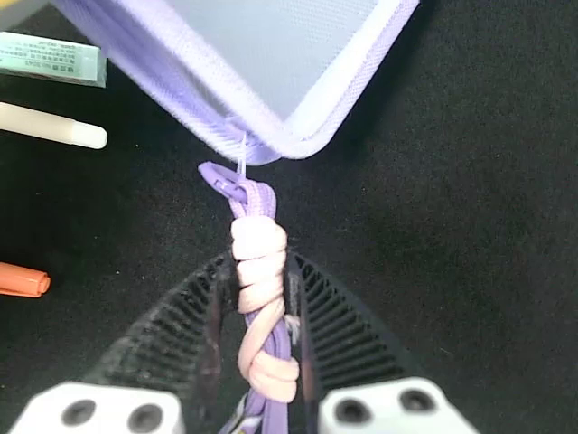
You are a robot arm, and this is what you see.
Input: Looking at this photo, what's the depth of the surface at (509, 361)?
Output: 25.4 cm.
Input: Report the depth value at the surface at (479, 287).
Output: 24.7 cm.
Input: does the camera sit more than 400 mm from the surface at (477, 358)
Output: No.
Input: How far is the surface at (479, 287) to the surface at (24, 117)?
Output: 26.2 cm.
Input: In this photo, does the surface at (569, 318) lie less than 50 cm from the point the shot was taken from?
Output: Yes.
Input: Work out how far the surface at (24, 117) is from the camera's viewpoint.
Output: 19.4 cm.
